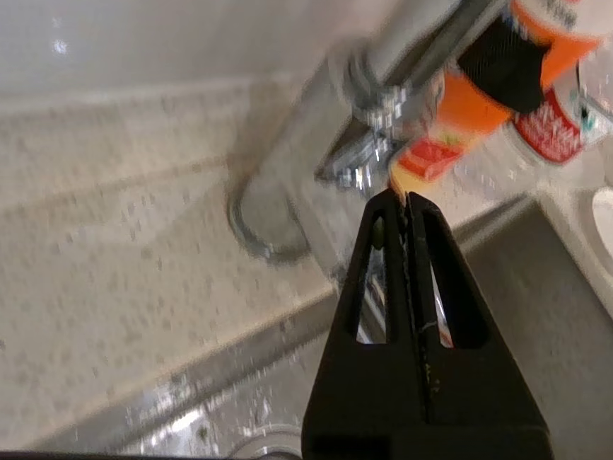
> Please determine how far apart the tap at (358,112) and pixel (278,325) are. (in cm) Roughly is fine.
The distance is about 11 cm.
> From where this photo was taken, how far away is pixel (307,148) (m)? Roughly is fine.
0.19 m.
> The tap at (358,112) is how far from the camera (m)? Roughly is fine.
Depth: 0.17 m.
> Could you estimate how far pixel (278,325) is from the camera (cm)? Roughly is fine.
That's 23 cm.
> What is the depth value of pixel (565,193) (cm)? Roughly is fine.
Looks like 39 cm.
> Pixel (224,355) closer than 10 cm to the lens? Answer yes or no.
no
